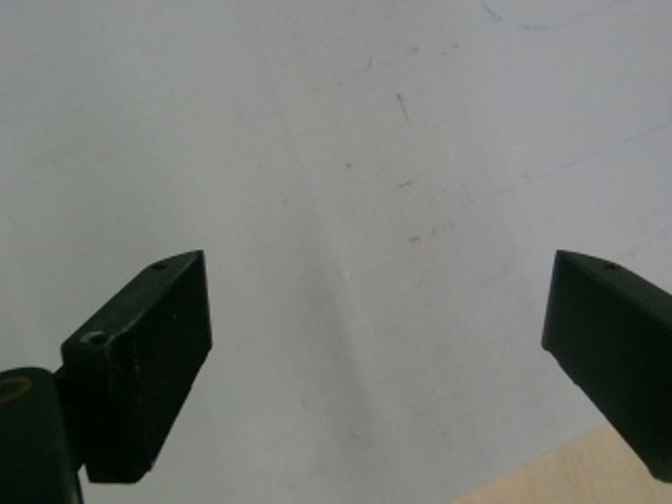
<question>how far away is the point at (x=410, y=38) from the camera in this shot
Use mm.</question>
<answer>231</answer>
<question>how far away is the point at (x=492, y=124) from the camera in this shot
Use mm.</question>
<answer>230</answer>
<question>how far away is the point at (x=586, y=421) from the camera in this shot
Use mm.</question>
<answer>218</answer>
<question>how far away is the point at (x=108, y=196) from the camera in this shot
Use mm.</question>
<answer>206</answer>
<question>how far away is the point at (x=219, y=91) from the camera in this shot
Use mm.</question>
<answer>217</answer>
<question>how far away is the point at (x=181, y=89) from the camera in this shot
Use mm.</question>
<answer>215</answer>
<question>how far apart the point at (x=410, y=38) and the point at (x=219, y=91)
Use mm.</question>
<answer>100</answer>
<question>Length of the straight line joining the point at (x=181, y=89) and the point at (x=108, y=196)? Use mm.</question>
<answer>61</answer>
